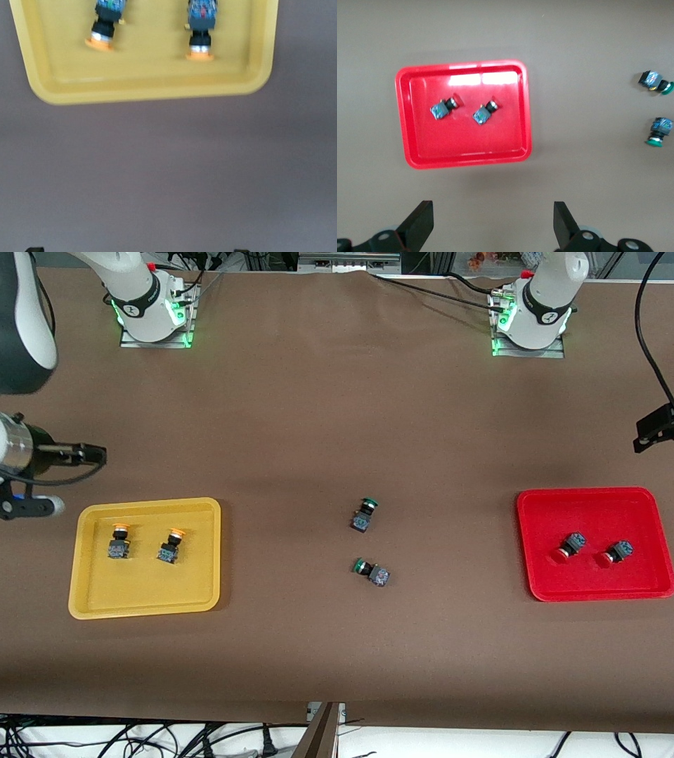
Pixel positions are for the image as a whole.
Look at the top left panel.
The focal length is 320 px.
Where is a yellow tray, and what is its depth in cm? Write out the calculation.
Pixel: (145, 86)
Opposite edges: (15, 23), (276, 23)
Apparent size = 276 - 15 = 261 px
Actual size ≈ 33.6 cm
Distance from the camera = focal length · actual size / apparent size = 320 · 33.6 / 261 = 41.2 cm
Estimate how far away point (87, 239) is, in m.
0.60
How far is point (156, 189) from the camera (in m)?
0.55
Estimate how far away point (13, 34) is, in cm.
43.3
